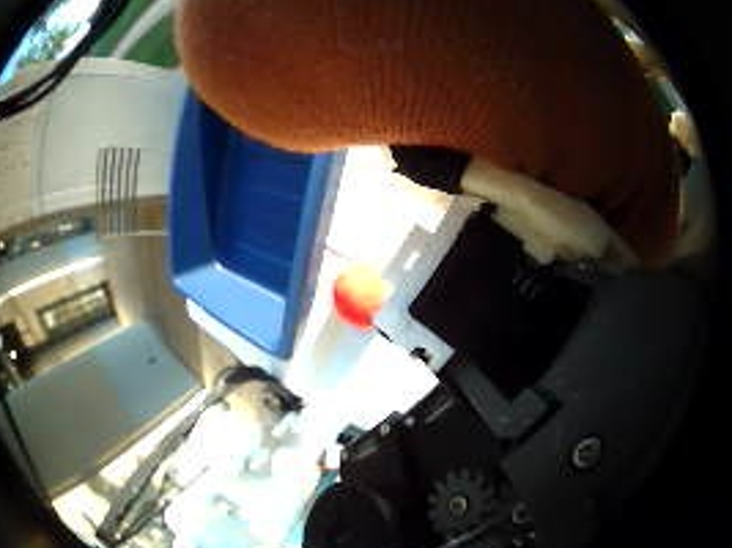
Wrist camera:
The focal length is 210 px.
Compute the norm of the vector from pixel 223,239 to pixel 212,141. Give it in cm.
Around 16.6 cm
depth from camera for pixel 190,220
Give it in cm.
Around 24.5 cm
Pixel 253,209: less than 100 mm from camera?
No
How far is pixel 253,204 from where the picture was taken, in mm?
Around 268 mm
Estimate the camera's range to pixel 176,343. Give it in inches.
Around 89.2 in
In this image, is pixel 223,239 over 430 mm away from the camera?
No
